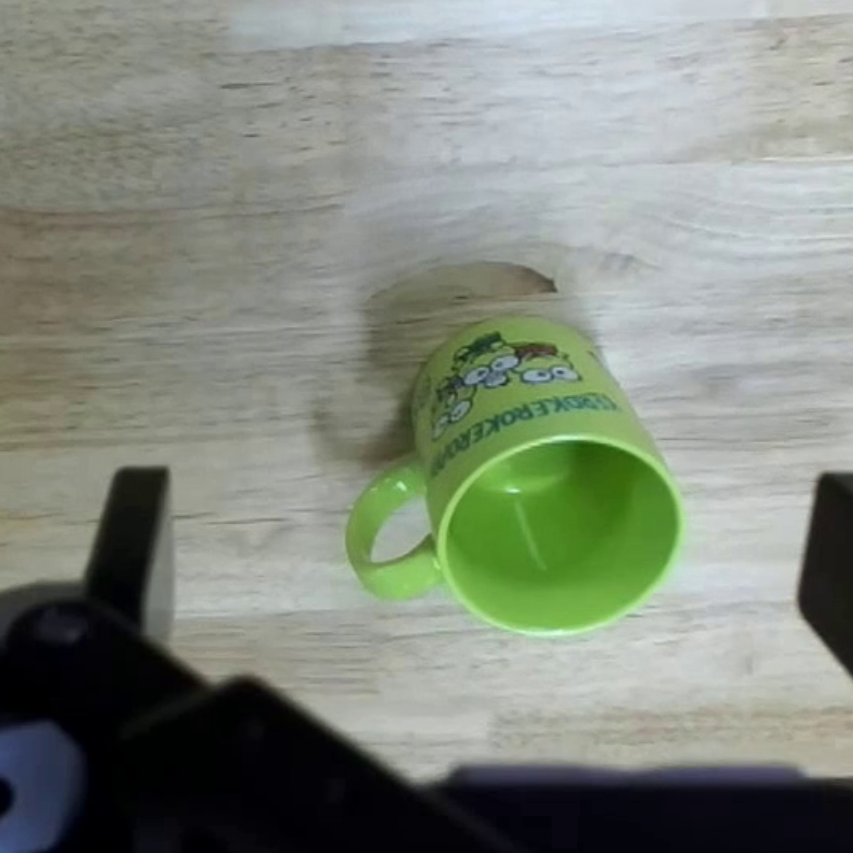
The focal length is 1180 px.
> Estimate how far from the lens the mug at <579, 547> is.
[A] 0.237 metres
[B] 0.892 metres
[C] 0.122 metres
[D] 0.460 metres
D
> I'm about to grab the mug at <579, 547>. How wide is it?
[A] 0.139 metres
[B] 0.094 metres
B
